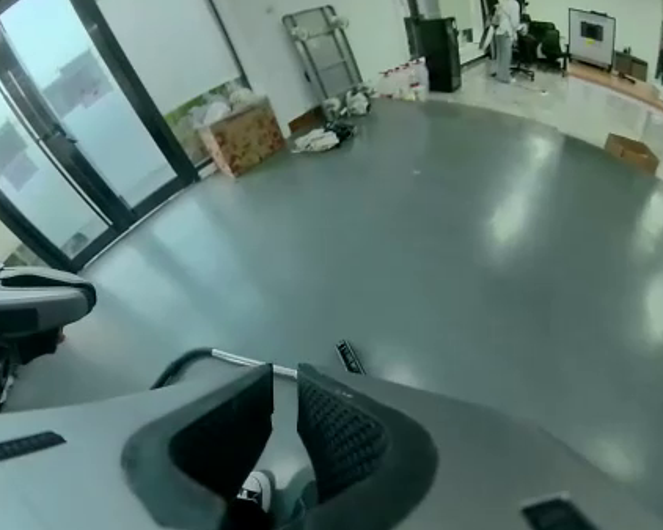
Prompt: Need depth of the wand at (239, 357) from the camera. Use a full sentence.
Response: The estimated depth of the wand at (239, 357) from the camera is 805mm.

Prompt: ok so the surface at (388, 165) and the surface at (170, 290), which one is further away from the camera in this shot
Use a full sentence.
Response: Given the surface at (388, 165) and the surface at (170, 290), the farther one from the lens is the surface at (388, 165).

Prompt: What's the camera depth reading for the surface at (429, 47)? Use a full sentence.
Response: In this image, the depth of the surface at (429, 47) is roughly 2445mm.

